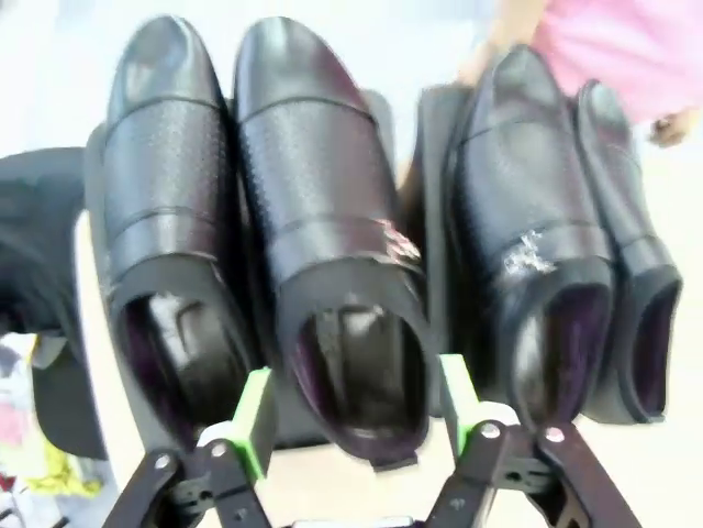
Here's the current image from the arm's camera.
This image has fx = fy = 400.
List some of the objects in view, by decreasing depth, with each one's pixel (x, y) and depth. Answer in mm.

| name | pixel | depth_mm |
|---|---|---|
| black leather shoe | [523, 219] | 213 |
| black leather shoe | [631, 387] | 211 |
| black leather shoe | [213, 94] | 197 |

